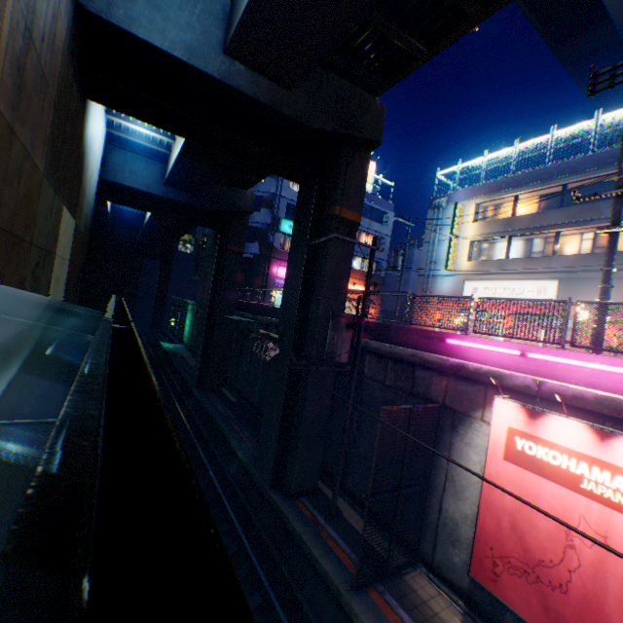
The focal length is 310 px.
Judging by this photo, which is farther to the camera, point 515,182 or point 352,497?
point 515,182

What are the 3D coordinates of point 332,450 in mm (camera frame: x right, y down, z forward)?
(908, 6019, 13516)

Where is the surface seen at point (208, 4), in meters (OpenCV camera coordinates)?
(-2.78, -8.31, 8.43)

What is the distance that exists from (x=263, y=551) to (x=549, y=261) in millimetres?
21847

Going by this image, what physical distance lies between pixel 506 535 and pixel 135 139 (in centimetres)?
2317

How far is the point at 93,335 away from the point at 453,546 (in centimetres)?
1030

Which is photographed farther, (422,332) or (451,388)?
(422,332)

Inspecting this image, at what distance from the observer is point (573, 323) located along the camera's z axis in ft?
25.3

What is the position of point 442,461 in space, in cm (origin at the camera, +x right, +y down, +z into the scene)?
(388, 446, 923)

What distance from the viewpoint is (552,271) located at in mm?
19219

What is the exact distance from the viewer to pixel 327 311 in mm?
12055

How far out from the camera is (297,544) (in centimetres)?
1011

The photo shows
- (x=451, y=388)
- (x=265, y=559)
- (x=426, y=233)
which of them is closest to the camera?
(x=451, y=388)

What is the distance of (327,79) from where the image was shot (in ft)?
34.5

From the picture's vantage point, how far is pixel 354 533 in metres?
10.3

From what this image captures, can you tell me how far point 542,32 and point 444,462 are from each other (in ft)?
111

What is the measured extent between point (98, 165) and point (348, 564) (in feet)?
65.6

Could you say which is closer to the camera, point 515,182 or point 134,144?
point 134,144

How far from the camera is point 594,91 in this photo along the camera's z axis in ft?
27.3

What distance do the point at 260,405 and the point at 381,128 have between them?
16575 mm

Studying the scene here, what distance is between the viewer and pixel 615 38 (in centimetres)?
2405

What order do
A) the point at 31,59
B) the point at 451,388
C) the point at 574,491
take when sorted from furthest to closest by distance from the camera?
the point at 451,388 > the point at 574,491 > the point at 31,59

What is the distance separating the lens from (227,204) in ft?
74.1
